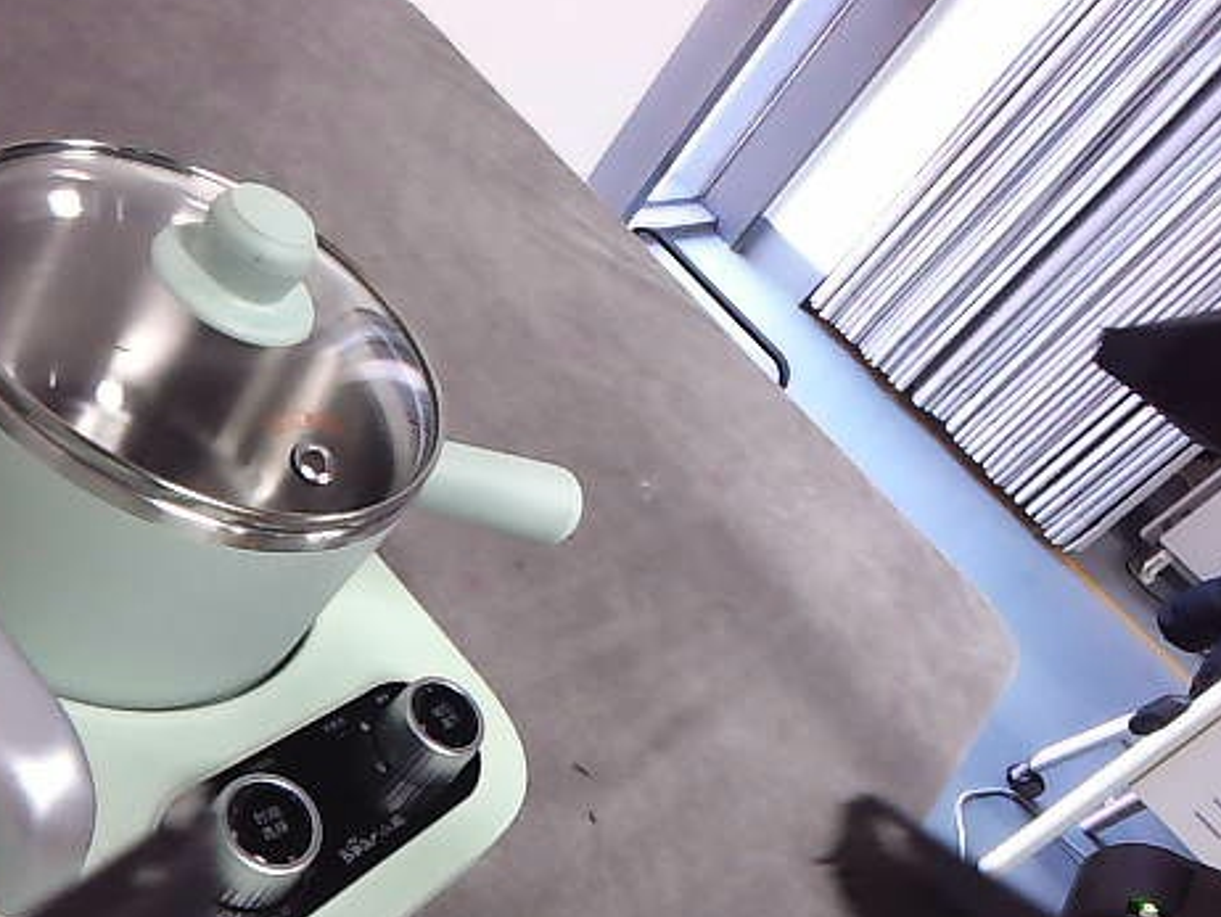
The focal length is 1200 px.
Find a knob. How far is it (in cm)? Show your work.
Location: (268, 825)
Opposite edges: (263, 776), (275, 902)
Size in the image = √((275 − 263)² + (902 − 776)²) = 127 px
Physical size ≈ 3.6 cm
Distance = focal length × physical size / size in the image = 1200 × 3.6 / 127 = 34.0 cm
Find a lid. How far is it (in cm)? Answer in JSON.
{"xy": [146, 313], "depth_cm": 34.3}
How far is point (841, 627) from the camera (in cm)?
77.0
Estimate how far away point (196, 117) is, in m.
0.725
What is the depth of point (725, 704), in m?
0.644
